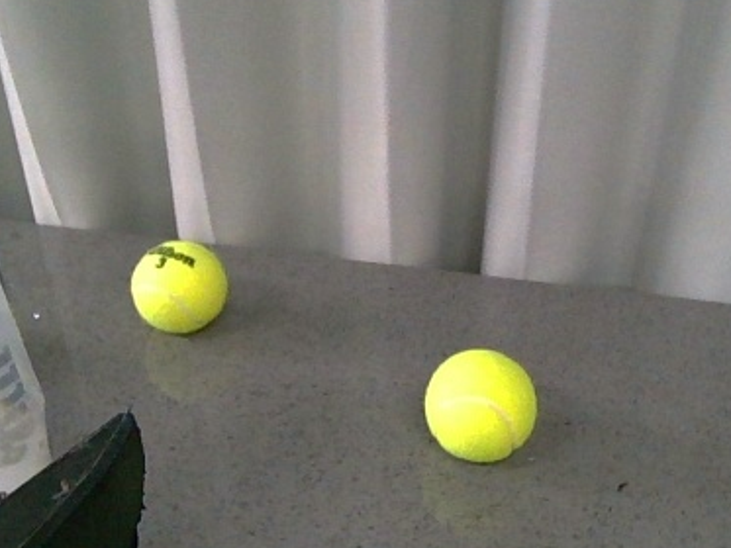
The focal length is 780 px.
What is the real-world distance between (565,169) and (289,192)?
24.6cm

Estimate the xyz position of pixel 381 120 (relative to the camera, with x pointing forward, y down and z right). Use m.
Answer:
(0.612, -0.121, 0.013)

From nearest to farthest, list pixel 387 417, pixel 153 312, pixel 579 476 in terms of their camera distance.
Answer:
pixel 579 476 → pixel 387 417 → pixel 153 312

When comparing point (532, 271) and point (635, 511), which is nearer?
point (635, 511)

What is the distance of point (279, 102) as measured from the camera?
2.166ft

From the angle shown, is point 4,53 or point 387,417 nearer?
point 387,417

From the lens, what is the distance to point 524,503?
0.450 meters

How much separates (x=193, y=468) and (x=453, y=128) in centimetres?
33.5

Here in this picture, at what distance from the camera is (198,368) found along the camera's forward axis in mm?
559

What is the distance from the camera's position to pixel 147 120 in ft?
2.279

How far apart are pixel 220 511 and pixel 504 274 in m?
0.331

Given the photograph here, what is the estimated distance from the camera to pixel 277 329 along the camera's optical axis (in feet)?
1.964

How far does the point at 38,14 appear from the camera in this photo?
2.043 feet

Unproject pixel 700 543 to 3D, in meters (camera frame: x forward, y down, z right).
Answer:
(0.425, 0.149, 0.186)

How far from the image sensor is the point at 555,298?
63.9 centimetres

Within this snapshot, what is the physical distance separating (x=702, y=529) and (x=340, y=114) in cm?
40.7

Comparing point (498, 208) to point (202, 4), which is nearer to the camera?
point (202, 4)

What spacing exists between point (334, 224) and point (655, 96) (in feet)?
0.957

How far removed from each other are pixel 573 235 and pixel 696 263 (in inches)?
4.16

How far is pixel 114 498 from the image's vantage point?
91 millimetres

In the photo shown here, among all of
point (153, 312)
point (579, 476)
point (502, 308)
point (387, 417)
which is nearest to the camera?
point (579, 476)

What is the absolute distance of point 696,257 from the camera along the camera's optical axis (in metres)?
0.640

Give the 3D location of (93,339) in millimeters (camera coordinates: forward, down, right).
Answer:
(588, 49, -202)
